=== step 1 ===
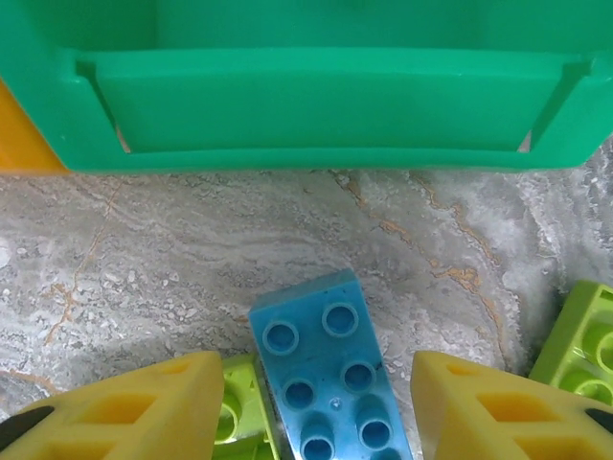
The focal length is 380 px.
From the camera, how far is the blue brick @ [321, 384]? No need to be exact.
~10 centimeters
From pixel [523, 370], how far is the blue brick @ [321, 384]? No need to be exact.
~7 centimeters
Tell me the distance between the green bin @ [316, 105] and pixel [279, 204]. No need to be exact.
~5 centimeters
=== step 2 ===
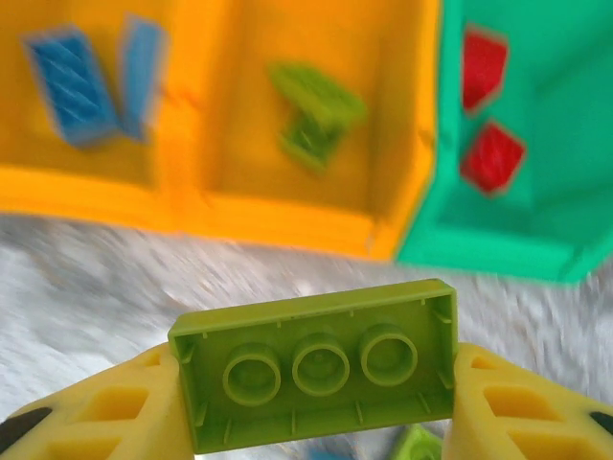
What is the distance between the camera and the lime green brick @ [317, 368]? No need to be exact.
~9 centimeters
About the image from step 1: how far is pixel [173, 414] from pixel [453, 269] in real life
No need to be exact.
~9 centimeters
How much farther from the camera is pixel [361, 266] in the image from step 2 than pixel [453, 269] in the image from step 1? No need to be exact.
13 centimeters
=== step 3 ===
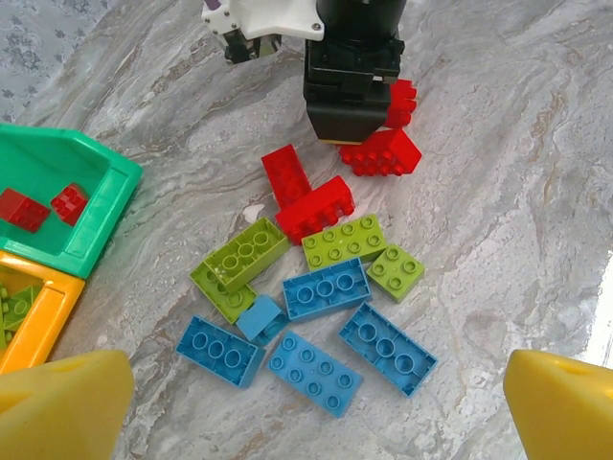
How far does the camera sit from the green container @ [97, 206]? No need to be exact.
~35 centimeters
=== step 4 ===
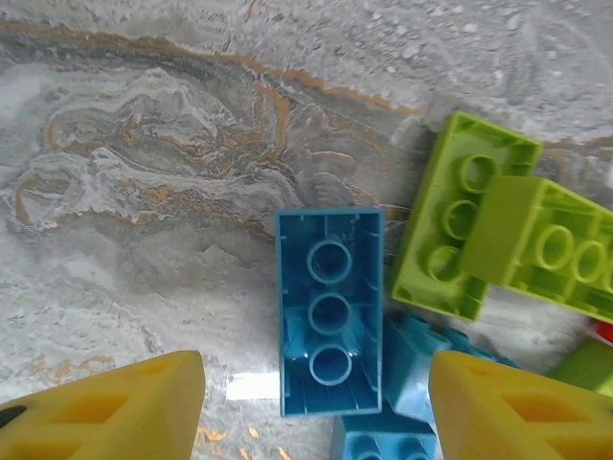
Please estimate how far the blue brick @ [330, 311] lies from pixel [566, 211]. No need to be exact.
~8 centimeters
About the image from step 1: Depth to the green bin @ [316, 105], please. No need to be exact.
~7 centimeters
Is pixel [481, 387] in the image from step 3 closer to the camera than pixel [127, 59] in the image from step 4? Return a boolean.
false
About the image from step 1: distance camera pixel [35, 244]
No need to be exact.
~12 centimeters
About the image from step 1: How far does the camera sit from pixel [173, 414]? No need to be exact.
~6 centimeters
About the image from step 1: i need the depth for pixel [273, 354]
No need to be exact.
~10 centimeters
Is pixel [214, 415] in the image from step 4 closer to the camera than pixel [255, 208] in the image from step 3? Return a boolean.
true
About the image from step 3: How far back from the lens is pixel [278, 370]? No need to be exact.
~27 centimeters
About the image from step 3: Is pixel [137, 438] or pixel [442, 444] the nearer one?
pixel [442, 444]
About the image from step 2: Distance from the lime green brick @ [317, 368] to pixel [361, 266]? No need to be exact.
~16 centimeters
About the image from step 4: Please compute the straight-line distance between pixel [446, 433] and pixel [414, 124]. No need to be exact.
~10 centimeters
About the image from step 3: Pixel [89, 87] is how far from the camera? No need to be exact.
~50 centimeters
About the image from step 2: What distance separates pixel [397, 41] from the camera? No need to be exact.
~23 centimeters
